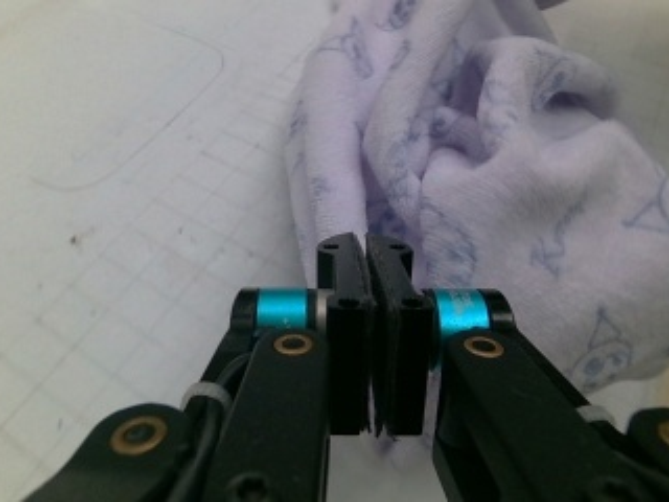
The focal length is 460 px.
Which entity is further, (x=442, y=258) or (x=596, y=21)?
(x=596, y=21)

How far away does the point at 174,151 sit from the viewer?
252mm

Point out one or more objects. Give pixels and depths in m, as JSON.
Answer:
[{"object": "cloth", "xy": [498, 208], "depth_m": 0.134}]

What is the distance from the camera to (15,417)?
0.567ft

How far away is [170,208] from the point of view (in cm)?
23.1

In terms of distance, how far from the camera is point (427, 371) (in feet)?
0.269

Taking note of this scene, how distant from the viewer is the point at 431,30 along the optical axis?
181 mm

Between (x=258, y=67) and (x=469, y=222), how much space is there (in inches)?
8.46

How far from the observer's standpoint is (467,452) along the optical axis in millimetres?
72

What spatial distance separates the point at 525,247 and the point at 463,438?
7.6 cm

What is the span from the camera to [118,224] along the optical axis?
22.4 centimetres

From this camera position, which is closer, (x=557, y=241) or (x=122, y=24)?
(x=557, y=241)

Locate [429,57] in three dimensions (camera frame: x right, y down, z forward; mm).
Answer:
(36, -75, 176)

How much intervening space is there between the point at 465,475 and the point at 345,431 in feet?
0.074

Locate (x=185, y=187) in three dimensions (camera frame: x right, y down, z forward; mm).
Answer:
(-80, -34, 239)

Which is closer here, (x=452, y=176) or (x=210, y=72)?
(x=452, y=176)

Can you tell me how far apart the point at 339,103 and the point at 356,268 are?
0.099 meters

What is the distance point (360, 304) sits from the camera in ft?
0.272
